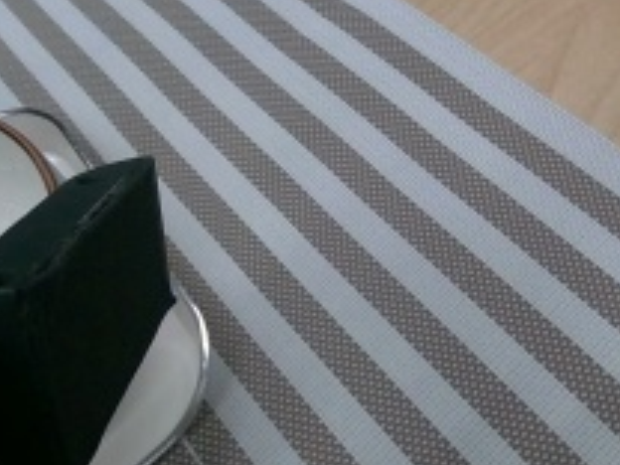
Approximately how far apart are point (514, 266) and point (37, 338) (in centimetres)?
15.4

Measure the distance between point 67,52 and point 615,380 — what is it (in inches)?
9.98

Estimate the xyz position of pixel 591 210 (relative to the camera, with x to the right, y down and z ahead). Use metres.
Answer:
(0.089, -0.007, 0.196)

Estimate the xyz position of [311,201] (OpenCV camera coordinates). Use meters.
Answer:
(0.001, -0.011, 0.225)

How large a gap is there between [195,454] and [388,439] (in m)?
0.058

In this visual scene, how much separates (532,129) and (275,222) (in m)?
0.093

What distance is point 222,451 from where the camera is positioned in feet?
0.643

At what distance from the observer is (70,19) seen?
30.0cm

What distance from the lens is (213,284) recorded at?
0.221 m

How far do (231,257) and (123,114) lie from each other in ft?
0.277

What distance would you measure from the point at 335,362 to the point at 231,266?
5.0 cm

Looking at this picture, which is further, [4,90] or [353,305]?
[4,90]

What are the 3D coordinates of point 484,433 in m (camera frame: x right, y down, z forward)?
(0.049, 0.056, 0.177)

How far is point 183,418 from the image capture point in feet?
0.601

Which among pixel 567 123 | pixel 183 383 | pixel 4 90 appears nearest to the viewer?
pixel 183 383

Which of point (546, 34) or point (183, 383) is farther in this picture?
point (546, 34)

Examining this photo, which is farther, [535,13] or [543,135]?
[535,13]

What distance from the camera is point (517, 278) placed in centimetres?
19.4

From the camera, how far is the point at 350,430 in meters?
0.188

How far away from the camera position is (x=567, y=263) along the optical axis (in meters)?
0.191

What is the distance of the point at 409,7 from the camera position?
0.251m

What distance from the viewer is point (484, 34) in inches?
9.35

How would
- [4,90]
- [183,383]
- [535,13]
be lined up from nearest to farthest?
[183,383] → [535,13] → [4,90]
